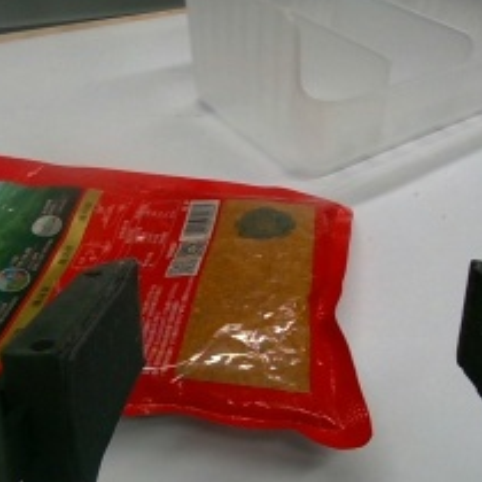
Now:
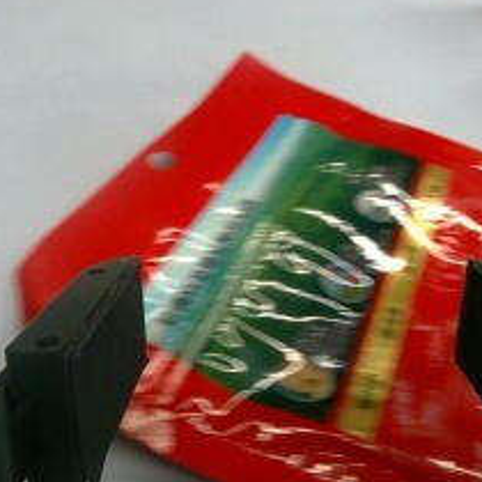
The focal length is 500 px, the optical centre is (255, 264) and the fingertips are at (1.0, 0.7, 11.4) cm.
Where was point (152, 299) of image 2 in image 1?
out of view
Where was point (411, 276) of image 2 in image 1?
[62, 265]
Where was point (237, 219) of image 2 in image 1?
out of view
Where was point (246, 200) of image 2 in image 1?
out of view
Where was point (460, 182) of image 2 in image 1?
[110, 196]
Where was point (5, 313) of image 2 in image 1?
out of view
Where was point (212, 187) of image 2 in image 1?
out of view
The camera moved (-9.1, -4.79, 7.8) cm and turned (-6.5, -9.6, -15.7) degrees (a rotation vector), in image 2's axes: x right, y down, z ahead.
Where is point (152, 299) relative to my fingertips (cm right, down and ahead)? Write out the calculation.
Match in image 1: out of view, so can't triangulate
Estimated depth ≈ 13.5 cm
Right of the camera = (x - centre x) × depth / focal length = (152 - 255) × 13.5 / 500 = -2.8 cm
Down from the camera = (y - centre y) × depth / focal length = (299 - 264) × 13.5 / 500 = 0.9 cm
From the fingertips = (right, down, depth) - fingertips = (-2.8, 0.9, 13.5) - (1.0, 0.7, 11.4) = (-3.8, 0.2, 2.1) cm
Between the fingers? no
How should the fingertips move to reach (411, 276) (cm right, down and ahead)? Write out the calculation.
Match in image 1: (62, 265)
Lens distortion: small
Without the rotation = (62, 265) rotated by (6.5, 9.6, 15.7) degrees = (165, 171)
Disparity in x = 165 - 411 = -246 px
Pixels from centre = 165 - 255 = -90 px
Depth = (focal length × move right - pixels from centre × move ahead) / disparity = (500 × (-9.1) - (-90) × 7.8) / (-246) = (-4550 - (-702)) / (-246) = -3848 / (-246) = 15.6 cm
Right of the camera = (x - centre x) × depth / focal length = (411 - 255) × 15.6 / 500 = 4.9 cm
Down from the camera = (y - centre y) × depth / focal length = (276 - 264) × 15.6 / 500 = 0.4 cm
From the fingertips = (right, down, depth) - fingertips = (4.9, 0.4, 15.6) - (1.0, 0.7, 11.4) = (3.9, -0.3, 4.2) cm
Between the fingers? no
